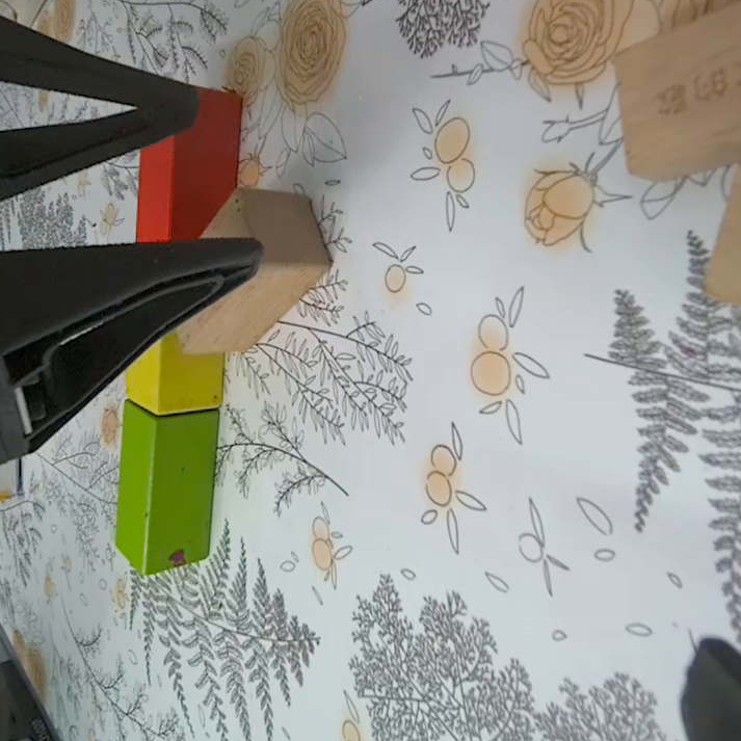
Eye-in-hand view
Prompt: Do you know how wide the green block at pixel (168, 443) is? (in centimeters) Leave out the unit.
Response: 3.9

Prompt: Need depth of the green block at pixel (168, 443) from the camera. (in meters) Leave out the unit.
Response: 0.280

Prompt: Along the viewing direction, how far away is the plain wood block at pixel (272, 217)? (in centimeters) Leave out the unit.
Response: 23.3

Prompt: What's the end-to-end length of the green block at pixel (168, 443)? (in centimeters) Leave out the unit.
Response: 6.1

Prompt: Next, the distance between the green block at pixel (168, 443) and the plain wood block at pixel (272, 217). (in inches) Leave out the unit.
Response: 4.1

